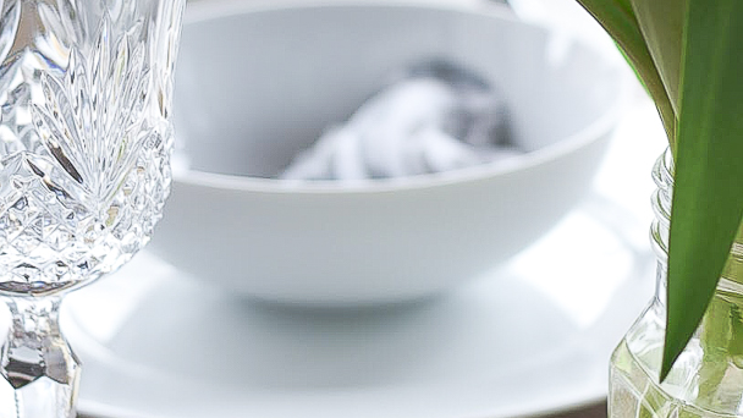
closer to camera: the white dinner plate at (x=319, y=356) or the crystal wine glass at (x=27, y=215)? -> It looks like the crystal wine glass is nearer.
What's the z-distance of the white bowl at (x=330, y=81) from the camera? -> Around 1046 millimetres.
